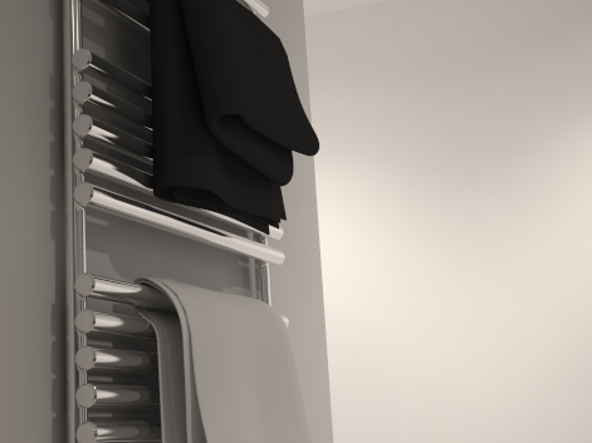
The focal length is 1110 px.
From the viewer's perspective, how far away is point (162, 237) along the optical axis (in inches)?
51.9

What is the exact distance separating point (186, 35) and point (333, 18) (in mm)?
2117

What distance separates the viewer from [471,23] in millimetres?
3139

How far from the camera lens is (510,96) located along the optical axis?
3059 millimetres

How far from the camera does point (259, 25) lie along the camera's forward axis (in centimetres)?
139

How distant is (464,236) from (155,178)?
6.38 feet

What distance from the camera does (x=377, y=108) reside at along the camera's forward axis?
126 inches

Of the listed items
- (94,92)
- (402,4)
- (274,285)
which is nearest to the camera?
(94,92)

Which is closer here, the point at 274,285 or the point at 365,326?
the point at 274,285

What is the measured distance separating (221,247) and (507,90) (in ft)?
6.11

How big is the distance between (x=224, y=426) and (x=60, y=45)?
43 centimetres

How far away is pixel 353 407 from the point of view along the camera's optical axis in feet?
10.1

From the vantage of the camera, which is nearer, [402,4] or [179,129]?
[179,129]

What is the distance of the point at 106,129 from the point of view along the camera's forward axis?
114 centimetres

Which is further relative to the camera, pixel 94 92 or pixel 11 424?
pixel 94 92

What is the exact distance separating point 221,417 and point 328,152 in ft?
6.96

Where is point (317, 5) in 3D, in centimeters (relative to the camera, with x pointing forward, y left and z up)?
(326, -6, 64)

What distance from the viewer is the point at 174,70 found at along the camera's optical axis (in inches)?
47.9

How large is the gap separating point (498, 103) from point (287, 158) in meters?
1.78

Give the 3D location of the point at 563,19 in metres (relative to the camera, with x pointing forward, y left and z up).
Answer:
(3.04, -0.75, 0.57)

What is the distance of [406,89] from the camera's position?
3.18 metres

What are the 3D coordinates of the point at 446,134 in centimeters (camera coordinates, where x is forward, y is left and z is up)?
(311, -42, 24)

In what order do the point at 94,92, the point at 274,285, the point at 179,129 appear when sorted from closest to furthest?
the point at 94,92
the point at 179,129
the point at 274,285
